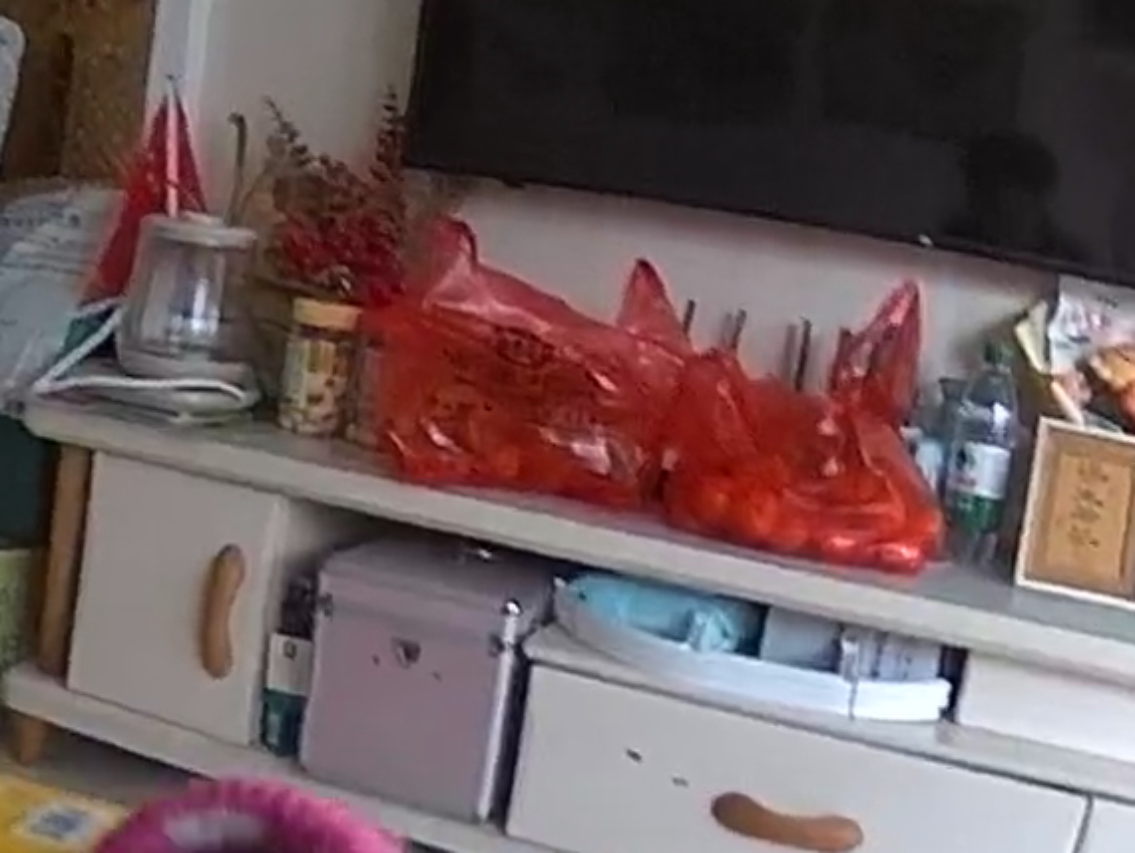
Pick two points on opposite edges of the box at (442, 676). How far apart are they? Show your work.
Physical span ≈ 21.7 cm
Endpoints: (315, 646), (518, 694)
Span in the image = √((518 − 315)² + (694 − 646)²) = 209 px
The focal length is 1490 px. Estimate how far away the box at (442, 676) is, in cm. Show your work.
Depth = focal length × physical span / span in the image = 1490 × 21.7 / 209 = 154.7 cm
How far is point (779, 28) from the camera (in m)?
1.499
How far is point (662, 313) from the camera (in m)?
1.503
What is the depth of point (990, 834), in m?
1.292
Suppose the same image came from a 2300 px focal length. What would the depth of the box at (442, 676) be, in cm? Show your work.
Depth = focal length × physical span / span in the image = 2300 × 21.7 / 209 = 238.8 cm
